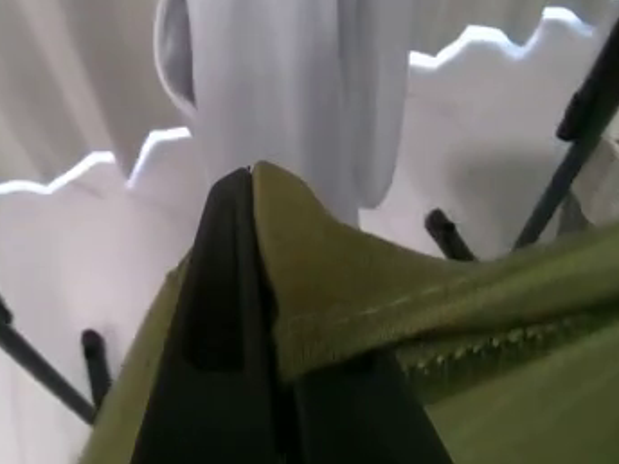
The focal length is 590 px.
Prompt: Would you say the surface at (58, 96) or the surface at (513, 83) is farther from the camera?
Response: The surface at (513, 83)

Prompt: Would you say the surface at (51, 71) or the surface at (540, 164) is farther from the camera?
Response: The surface at (540, 164)

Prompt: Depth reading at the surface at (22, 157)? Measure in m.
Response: 1.175 m

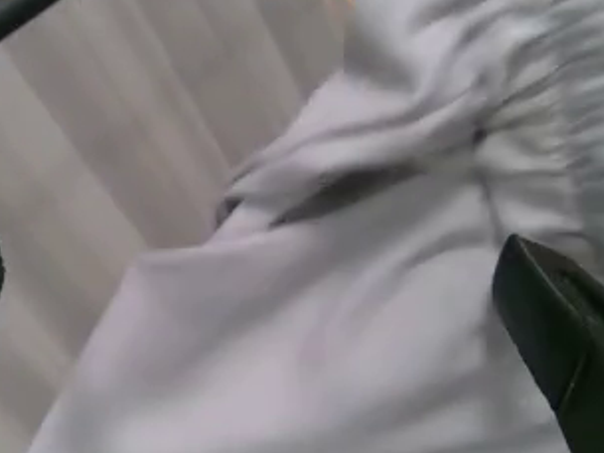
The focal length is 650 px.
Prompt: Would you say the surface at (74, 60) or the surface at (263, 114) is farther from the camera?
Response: The surface at (263, 114)

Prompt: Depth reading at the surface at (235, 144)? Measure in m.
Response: 1.167 m

